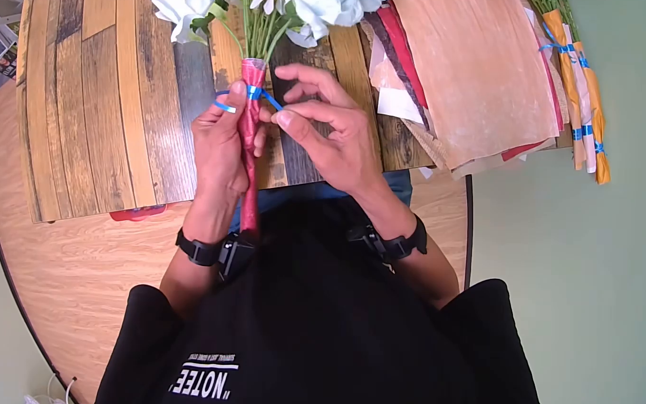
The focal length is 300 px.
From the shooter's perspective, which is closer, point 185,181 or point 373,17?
point 373,17

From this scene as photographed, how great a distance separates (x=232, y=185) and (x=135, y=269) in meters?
1.247

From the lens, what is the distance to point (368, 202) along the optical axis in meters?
0.317

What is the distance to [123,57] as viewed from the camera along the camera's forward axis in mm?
343

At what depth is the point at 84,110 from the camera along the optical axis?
1.166 ft

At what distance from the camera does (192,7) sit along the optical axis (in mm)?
223

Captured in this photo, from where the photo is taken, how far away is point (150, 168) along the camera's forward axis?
37.9 centimetres

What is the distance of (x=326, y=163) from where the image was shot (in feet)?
0.918

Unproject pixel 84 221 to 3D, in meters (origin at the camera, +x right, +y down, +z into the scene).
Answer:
(-1.199, 0.116, 1.134)

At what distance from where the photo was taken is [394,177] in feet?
1.958

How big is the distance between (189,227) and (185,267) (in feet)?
0.205

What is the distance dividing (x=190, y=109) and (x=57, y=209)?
34.6 cm

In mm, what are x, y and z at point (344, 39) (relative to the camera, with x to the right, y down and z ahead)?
(37, -217, 352)

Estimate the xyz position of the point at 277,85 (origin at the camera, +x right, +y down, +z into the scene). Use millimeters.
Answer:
(-56, -152, 363)

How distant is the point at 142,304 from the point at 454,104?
18.30 inches

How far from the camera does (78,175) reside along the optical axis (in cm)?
37.6

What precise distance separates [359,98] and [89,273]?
1.659 m

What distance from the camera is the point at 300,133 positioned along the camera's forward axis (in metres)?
0.274

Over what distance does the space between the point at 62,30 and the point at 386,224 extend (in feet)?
2.183
